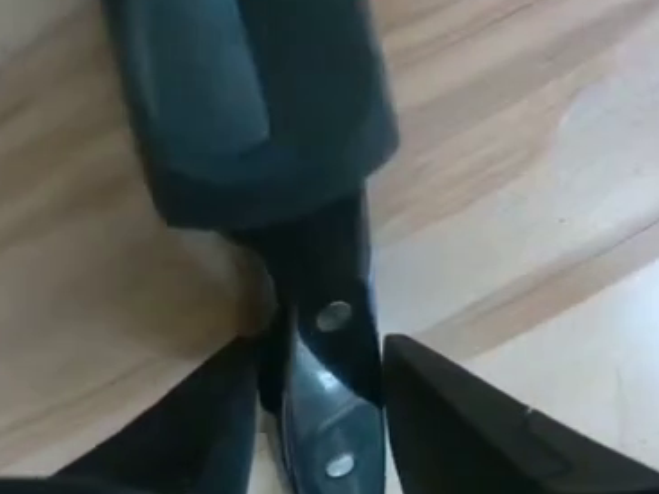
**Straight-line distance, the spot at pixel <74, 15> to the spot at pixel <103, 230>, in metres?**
0.031 metres

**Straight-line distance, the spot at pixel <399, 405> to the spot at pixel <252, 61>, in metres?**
0.056 metres

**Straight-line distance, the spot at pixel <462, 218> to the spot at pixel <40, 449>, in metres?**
0.090 metres

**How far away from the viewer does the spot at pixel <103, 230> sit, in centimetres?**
8.7 centimetres

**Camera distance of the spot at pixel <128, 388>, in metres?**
0.103 metres

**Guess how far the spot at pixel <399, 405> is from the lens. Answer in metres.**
0.093 metres

